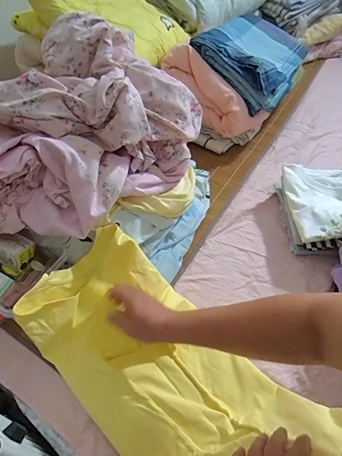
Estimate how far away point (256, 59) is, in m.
0.886
